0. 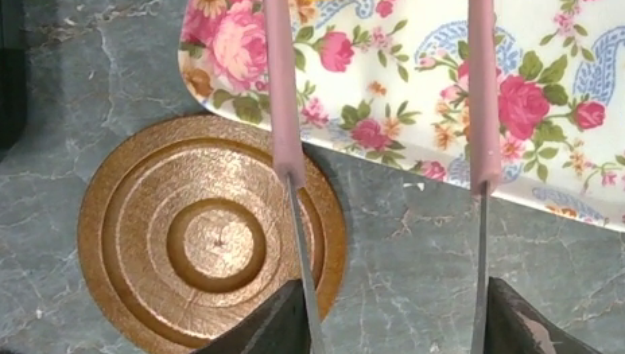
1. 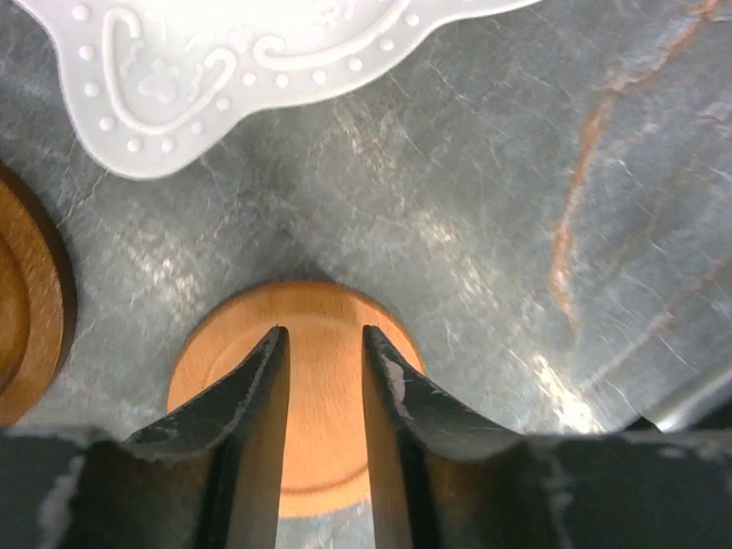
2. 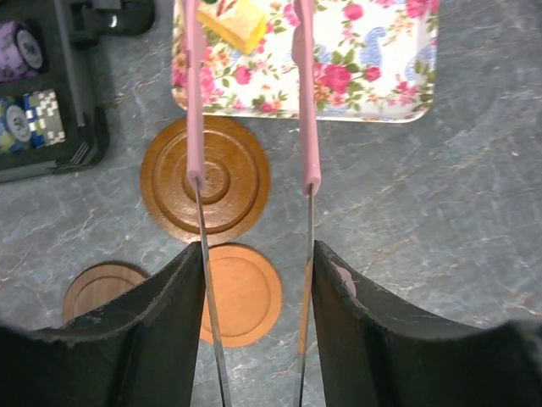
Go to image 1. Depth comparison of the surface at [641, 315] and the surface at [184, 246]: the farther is the surface at [641, 315].
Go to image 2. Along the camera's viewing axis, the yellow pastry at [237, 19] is 27.5 cm out.
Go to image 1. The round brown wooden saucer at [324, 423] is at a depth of 17.5 cm.
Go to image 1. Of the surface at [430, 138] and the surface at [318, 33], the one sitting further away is the surface at [430, 138].
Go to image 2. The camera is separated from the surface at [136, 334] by 6.5 cm.
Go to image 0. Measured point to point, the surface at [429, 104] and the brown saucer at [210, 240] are 10.7 cm apart.
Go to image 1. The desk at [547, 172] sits 16.6 cm from the camera.
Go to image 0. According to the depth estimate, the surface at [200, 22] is 23.7 cm from the camera.
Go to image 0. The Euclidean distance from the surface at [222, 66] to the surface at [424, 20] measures 8.4 cm.
